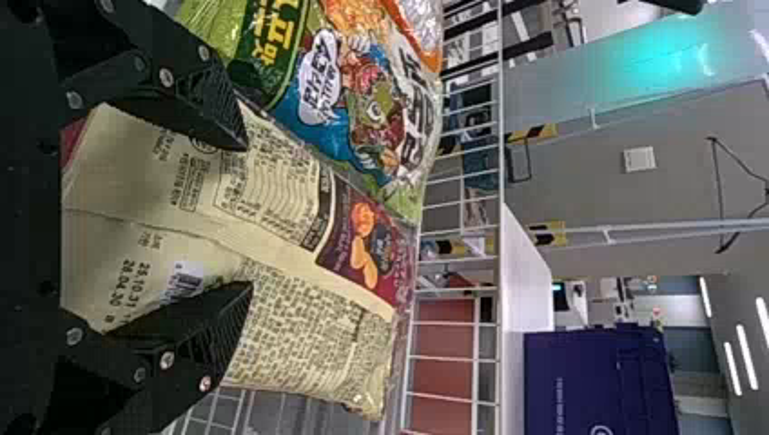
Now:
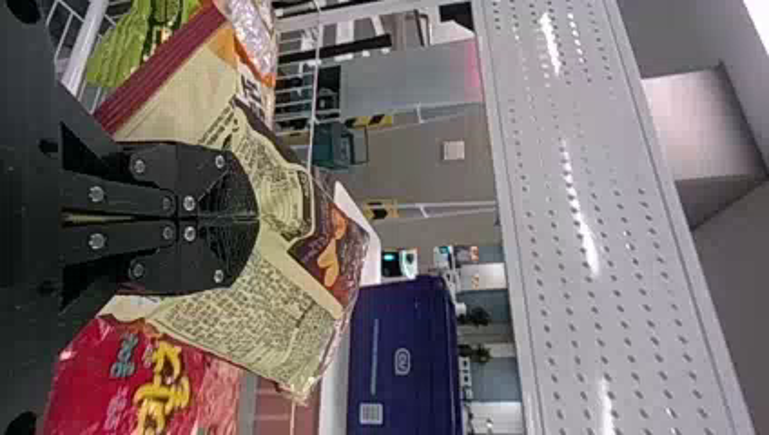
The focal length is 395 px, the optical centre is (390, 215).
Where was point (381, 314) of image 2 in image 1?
[566, 372]
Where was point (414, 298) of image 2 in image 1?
[615, 355]
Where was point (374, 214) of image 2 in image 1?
[538, 240]
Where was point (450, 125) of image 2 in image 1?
[635, 128]
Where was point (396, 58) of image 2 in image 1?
[558, 61]
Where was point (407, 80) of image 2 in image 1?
[573, 83]
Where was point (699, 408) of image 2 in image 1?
out of view
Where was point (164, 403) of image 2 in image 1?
out of view
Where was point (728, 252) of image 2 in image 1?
out of view
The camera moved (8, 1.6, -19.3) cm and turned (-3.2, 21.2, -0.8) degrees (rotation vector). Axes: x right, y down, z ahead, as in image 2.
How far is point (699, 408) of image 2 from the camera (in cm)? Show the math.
Match in image 1: out of view, so can't triangulate
Depth ≈ 35.4 cm
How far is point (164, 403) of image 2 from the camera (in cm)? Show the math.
Match in image 1: out of view, so can't triangulate
Depth ≈ 29.9 cm
